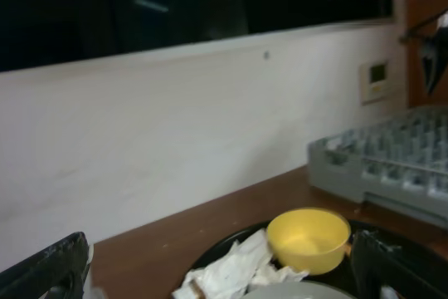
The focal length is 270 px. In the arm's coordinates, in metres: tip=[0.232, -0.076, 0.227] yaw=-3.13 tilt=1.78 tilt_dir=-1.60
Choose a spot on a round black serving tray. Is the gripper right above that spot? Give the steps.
Round black serving tray: pixel (338, 278)
Where the gripper would land: below the image
Offset right in the image ≈ 0.122 m
Offset up in the image ≈ 0.234 m
Image right, in the arm's axes = (cos(yaw), sin(yaw)) = (cos(-3.13), sin(-3.13)) = (-1.000, -0.012)
Image up, in the arm's axes = (-sin(yaw), cos(yaw)) = (0.012, -1.000)
Move = offset right × image right + offset up × image up = 0.122 × (-1.000, -0.012) + 0.234 × (0.012, -1.000) = (-0.119, -0.235) m
Goal = tip + move = (0.232, -0.076) + (-0.119, -0.235) = (0.113, -0.311) m
Length of the move = √((-0.119)² + (-0.235)²) = 0.263 m
Lined up (within 0.02 m)? 0.263 ≥ 0.02, so no
